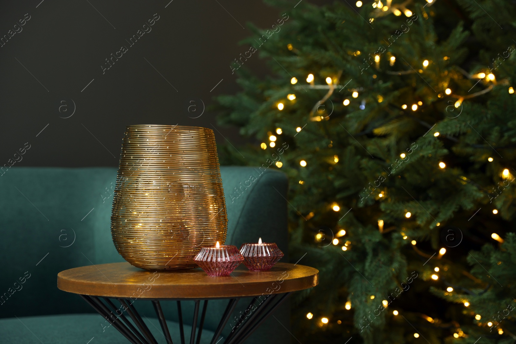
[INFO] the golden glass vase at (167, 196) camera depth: 119.1 centimetres
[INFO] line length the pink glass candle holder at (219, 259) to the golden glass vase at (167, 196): 14.5 centimetres
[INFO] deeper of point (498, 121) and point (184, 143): point (498, 121)
